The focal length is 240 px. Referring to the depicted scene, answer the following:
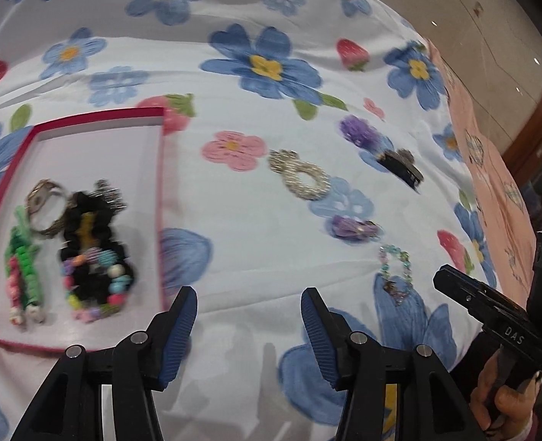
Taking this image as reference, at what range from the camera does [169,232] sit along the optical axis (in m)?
0.20

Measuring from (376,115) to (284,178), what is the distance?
0.43 metres

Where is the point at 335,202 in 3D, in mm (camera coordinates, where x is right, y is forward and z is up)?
(80, 284, 22)

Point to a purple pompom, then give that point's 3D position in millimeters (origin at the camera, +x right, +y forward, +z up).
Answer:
(357,130), at (161, 392, 166)

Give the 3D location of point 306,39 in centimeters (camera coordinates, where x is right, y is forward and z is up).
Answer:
(10.3, 47.0, 46.3)

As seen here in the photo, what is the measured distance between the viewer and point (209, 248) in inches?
7.74

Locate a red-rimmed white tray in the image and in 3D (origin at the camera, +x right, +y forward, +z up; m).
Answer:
(135,166), at (-0.150, 0.229, 0.063)

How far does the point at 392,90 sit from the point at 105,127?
0.72 meters

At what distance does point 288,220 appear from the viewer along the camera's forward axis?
245mm

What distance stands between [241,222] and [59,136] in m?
0.29

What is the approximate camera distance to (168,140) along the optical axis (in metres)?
0.27

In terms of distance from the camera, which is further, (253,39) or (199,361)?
(253,39)

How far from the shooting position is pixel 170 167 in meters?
0.24

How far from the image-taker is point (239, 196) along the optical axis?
24.4cm

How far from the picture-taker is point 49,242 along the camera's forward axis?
147 mm

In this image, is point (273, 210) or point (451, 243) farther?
point (451, 243)

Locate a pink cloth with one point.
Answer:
(497, 173)

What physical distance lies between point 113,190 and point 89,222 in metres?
0.07

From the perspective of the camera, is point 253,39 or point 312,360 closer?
point 312,360

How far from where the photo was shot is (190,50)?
37.2 cm

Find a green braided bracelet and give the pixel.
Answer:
[27, 265]

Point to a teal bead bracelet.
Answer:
[395,268]

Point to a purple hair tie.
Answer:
[354, 225]
